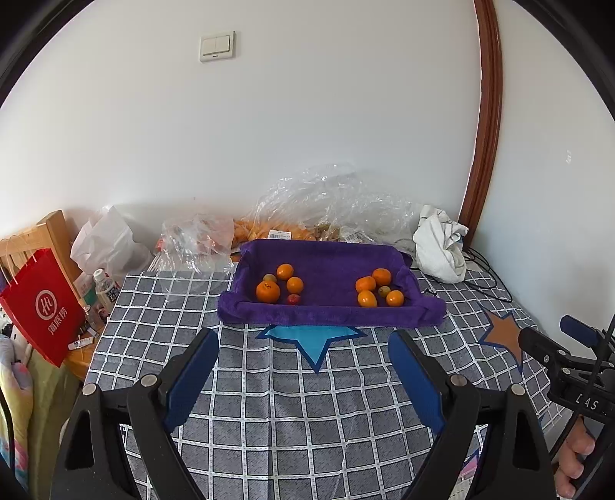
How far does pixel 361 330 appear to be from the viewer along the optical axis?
1.261 ft

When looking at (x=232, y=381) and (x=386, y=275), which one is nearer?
(x=232, y=381)

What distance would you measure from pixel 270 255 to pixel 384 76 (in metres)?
0.555

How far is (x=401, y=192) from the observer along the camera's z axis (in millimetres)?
641

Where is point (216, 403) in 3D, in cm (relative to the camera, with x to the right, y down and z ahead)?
(-11.6, 18.0, 25.9)

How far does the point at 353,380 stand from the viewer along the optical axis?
301mm

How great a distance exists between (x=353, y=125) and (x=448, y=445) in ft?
2.098

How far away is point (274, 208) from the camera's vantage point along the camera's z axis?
1.914ft

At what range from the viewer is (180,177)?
0.550m

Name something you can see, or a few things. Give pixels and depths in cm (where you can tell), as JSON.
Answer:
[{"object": "grey checked tablecloth", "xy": [292, 415], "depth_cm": 25.4}, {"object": "red paper bag", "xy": [42, 307]}, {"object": "bundled white cloth", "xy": [437, 246], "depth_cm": 48.6}, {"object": "purple towel-lined tray", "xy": [327, 311], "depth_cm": 37.3}, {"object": "small red fruit", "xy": [293, 298], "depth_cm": 40.9}]

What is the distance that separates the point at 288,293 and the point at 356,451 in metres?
0.296

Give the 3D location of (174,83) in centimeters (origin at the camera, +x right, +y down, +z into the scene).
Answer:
(-33.0, -46.7, 39.4)

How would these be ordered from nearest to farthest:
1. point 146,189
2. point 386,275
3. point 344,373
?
point 344,373 → point 386,275 → point 146,189

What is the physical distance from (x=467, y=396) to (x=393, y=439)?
25.0 cm

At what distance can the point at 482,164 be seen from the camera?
550 millimetres

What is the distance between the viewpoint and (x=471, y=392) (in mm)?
60

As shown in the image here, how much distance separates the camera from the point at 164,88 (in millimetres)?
396

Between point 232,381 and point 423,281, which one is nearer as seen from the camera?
point 232,381
